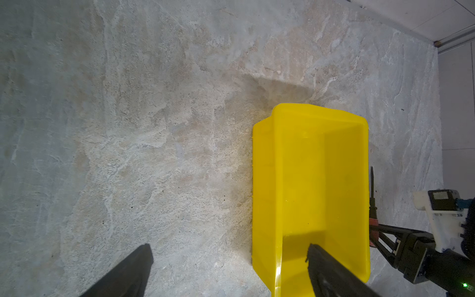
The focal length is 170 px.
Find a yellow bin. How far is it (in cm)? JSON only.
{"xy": [310, 201], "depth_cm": 31.4}
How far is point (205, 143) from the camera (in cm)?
25.0
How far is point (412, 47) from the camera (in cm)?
46.3
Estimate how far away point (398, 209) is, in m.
0.420
